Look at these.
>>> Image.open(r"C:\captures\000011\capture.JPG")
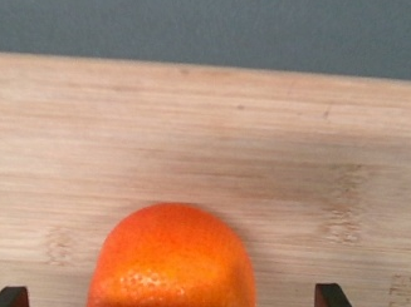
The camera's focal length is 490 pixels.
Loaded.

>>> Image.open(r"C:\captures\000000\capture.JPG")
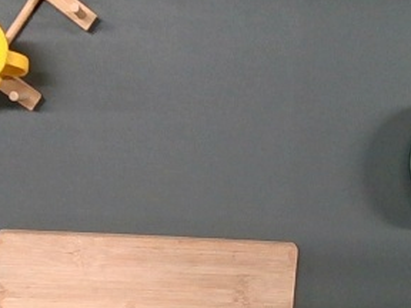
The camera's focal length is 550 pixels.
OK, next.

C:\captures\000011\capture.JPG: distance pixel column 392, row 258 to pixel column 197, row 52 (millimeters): 124
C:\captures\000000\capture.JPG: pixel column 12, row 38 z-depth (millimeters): 570
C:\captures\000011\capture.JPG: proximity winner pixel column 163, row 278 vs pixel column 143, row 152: pixel column 163, row 278
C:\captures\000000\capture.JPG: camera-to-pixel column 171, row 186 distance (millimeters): 599
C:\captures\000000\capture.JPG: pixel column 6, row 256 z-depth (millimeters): 585
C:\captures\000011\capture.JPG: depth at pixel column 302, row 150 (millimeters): 203
